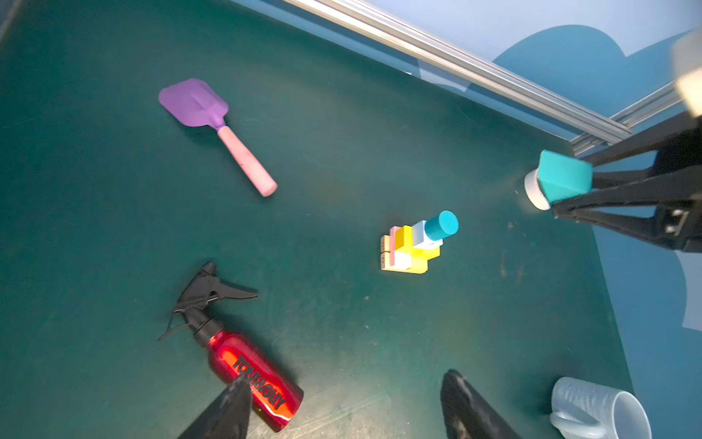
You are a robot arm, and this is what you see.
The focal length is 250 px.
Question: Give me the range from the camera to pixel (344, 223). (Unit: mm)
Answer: 394 mm

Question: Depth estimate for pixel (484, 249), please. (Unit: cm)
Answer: 48.4 cm

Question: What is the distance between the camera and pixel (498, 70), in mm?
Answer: 501 mm

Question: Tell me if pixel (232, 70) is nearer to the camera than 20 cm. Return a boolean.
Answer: false

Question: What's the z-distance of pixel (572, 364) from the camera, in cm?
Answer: 49.0 cm

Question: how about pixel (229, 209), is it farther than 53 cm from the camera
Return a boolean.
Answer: false

